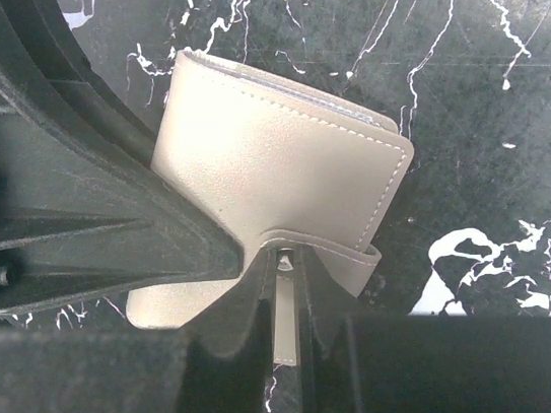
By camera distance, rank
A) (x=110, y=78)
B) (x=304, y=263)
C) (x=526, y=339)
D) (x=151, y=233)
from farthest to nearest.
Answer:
(x=110, y=78) → (x=151, y=233) → (x=304, y=263) → (x=526, y=339)

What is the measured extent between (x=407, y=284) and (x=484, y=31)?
3.37 inches

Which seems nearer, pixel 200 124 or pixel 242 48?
pixel 200 124

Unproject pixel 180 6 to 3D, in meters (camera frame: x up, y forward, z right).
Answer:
(0.076, 0.167, -0.036)

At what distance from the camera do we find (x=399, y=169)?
0.139 m

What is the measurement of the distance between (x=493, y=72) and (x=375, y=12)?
0.131 ft

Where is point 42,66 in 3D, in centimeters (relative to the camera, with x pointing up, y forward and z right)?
(4.2, 13.4, -7.1)

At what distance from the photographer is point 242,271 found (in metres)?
0.157

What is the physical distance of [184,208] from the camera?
0.142m

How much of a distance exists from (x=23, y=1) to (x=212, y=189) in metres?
0.076

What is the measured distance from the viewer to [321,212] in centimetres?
14.8

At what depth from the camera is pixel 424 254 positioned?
0.149 metres

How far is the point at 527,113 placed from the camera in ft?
0.402

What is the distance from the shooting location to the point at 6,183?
0.417 feet

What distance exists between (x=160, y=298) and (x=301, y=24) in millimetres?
110

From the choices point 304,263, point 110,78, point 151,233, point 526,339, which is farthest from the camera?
point 110,78

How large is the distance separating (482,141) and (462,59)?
0.083 ft

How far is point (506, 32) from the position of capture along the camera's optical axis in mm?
119

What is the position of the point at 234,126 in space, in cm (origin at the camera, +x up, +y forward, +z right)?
(2.4, 13.4, -1.2)

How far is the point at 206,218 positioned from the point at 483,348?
122mm

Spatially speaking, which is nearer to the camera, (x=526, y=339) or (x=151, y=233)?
(x=526, y=339)

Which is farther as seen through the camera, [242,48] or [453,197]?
[242,48]

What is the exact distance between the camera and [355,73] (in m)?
0.143
